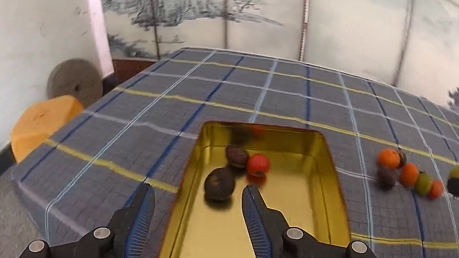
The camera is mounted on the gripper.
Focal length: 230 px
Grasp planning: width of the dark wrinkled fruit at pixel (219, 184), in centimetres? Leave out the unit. 3.7
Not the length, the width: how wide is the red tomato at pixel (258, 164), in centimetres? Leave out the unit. 3.1
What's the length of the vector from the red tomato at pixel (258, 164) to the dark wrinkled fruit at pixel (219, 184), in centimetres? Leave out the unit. 6.2
